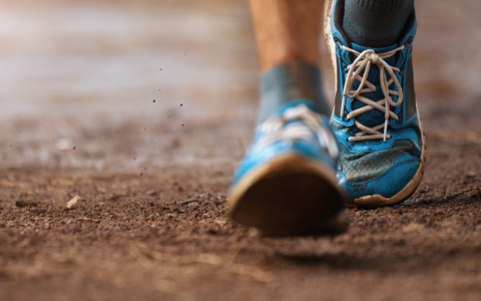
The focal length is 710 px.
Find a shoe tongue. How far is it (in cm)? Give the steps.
Location: (375, 80)
Edge pixels: (367, 125), (378, 48)
Size in the image = sqrt((378 - 367)^2 + (125 - 48)^2) = 78 px
Real size: about 10.3 cm
Depth = focal length * real size / size in the image = 710 * 10.3 / 78 = 93.8 cm
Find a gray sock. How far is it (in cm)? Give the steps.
Location: (291, 88)
Edge pixels: (261, 94), (320, 81)
Size in the image = sqrt((320 - 261)^2 + (94 - 81)^2) = 60 px
Real size: about 6.5 cm
Depth = focal length * real size / size in the image = 710 * 6.5 / 60 = 76.9 cm
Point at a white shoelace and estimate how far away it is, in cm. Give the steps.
Location: (369, 88)
Edge pixels: (371, 138), (372, 49)
Size in the image = sqrt((372 - 371)^2 + (138 - 49)^2) = 89 px
Real size: about 11.5 cm
Depth = focal length * real size / size in the image = 710 * 11.5 / 89 = 91.7 cm
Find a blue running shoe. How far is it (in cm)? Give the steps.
Location: (290, 177)
Edge pixels: (283, 235), (300, 99)
Size in the image = sqrt((300 - 283)^2 + (235 - 99)^2) = 137 px
Real size: about 13.2 cm
Depth = focal length * real size / size in the image = 710 * 13.2 / 137 = 68.4 cm
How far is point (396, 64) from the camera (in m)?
0.929
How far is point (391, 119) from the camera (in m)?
0.932
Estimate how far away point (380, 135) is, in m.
0.932
